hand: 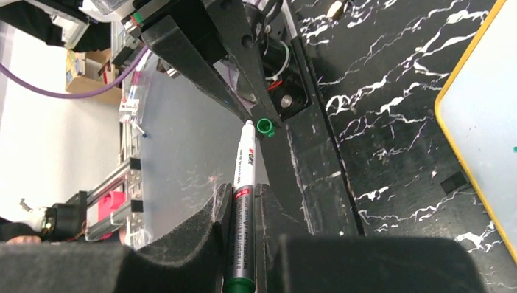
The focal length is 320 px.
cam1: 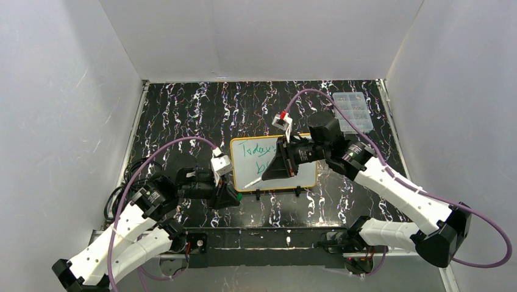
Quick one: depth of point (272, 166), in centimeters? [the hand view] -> 49.8
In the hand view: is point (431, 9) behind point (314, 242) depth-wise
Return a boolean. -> True
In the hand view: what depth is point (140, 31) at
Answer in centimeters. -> 18.7
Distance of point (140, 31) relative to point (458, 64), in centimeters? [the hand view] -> 25.5
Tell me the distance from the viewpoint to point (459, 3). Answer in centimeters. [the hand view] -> 35.7
